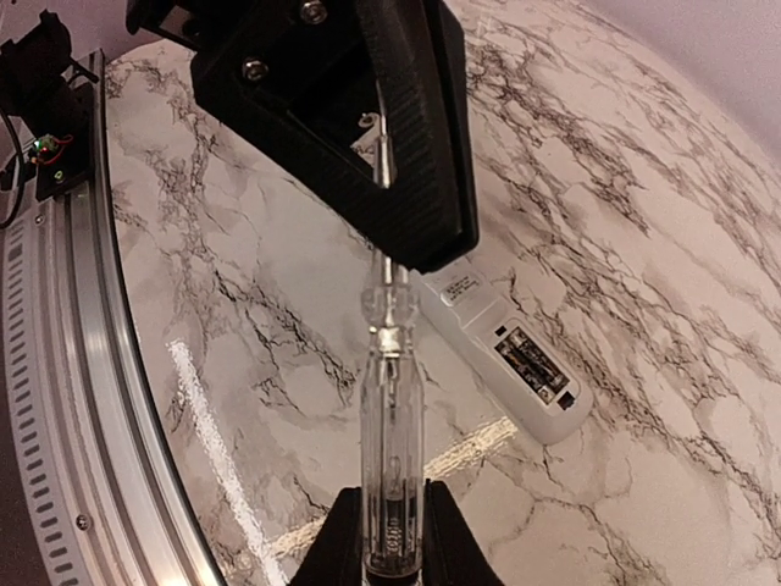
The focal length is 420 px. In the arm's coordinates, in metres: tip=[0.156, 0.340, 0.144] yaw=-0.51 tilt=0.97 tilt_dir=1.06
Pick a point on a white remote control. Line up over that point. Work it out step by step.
White remote control: pixel (538, 391)
Going straight down, the gripper lands at: (390, 500)
Offset right in the picture ≈ 0.086 m
Offset up in the picture ≈ 0.056 m
Picture right, in the arm's axes = (cos(yaw), sin(yaw)) = (cos(-0.51), sin(-0.51)) = (0.873, -0.488)
Picture up, in the arm's axes = (-sin(yaw), cos(yaw)) = (0.488, 0.873)
Move = offset right * picture right + offset up * picture up = 0.086 * (0.873, -0.488) + 0.056 * (0.488, 0.873) = (0.102, 0.007) m
New position = tip + move = (0.156, 0.340) + (0.102, 0.007) = (0.258, 0.347) m
Length of the move = sqrt(0.102^2 + 0.007^2) = 0.102 m
Lined up to begin with (within 0.02 m)? 0.102 >= 0.02, so no
